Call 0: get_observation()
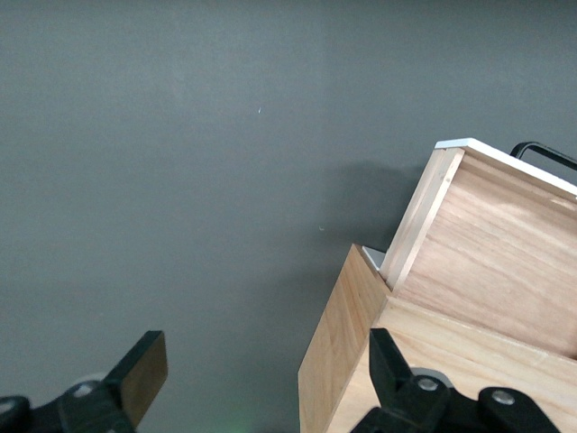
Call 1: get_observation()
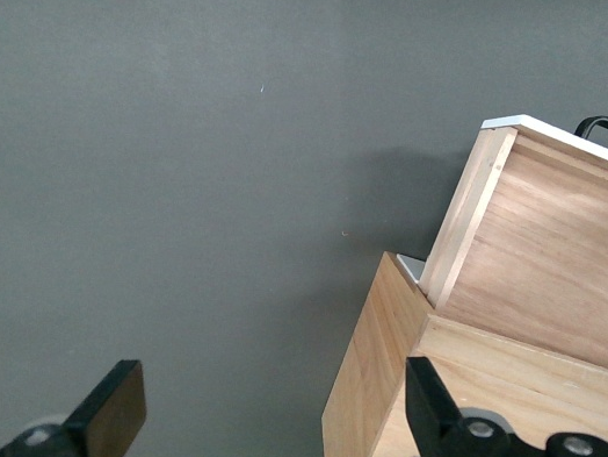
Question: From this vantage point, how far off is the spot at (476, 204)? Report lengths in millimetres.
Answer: 403 millimetres

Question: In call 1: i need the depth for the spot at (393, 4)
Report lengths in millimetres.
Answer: 517 millimetres

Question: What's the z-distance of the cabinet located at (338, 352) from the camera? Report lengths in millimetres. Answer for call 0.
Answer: 447 millimetres

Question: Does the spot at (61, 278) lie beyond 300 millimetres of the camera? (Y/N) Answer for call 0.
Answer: Y

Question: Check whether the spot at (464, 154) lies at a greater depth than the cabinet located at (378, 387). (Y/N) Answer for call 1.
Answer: Y

